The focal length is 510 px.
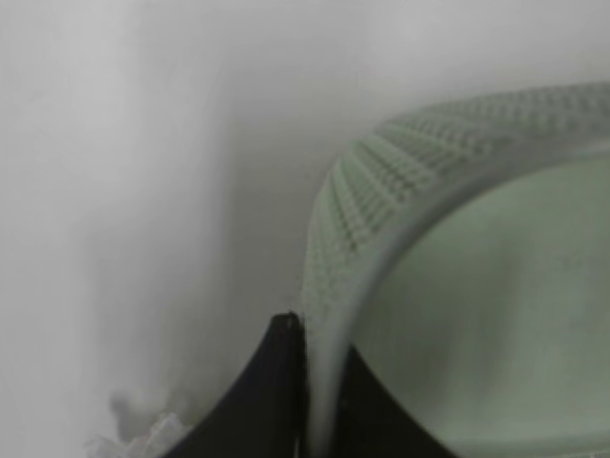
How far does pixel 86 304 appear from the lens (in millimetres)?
191

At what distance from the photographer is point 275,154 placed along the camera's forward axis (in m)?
0.187

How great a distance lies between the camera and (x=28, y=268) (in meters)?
0.183

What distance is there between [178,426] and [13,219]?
94 millimetres

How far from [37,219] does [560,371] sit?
0.622 ft

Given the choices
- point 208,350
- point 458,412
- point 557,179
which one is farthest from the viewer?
point 208,350

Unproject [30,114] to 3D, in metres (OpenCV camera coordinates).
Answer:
(-0.090, -0.038, 0.168)

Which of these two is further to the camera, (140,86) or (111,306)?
(111,306)

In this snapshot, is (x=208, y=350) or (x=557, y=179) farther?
(x=208, y=350)

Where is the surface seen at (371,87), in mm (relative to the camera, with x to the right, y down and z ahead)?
(24, -51, 186)

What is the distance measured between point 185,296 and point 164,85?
0.078 metres

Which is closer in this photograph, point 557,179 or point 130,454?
point 557,179

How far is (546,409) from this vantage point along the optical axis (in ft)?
0.616

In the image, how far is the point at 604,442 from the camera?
0.638 feet

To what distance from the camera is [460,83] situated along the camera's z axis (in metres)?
0.191

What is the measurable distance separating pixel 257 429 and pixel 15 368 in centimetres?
15.8

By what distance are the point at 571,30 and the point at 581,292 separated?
9.6 centimetres

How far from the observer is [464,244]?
166mm

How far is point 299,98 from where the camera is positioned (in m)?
0.182

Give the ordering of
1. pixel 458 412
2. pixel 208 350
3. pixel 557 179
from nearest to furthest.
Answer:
pixel 557 179 → pixel 458 412 → pixel 208 350

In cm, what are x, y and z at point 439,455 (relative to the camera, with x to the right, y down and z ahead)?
(1.7, 3.0, 6.9)

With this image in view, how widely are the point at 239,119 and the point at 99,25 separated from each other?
0.053 metres

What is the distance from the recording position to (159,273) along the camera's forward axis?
19.2 cm
